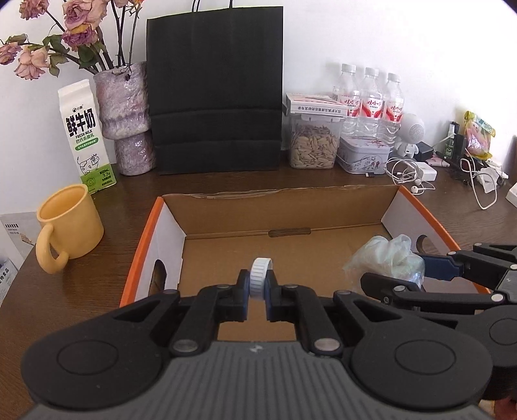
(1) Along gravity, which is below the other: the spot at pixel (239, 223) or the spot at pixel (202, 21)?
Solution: the spot at pixel (239, 223)
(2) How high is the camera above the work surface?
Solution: about 8.6 in
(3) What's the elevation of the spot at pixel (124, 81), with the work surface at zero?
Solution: about 8.2 in
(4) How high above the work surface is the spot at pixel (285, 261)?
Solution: about 0.0 in
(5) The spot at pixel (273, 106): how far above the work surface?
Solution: about 5.2 in
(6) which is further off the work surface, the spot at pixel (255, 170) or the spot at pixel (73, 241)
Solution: the spot at pixel (73, 241)
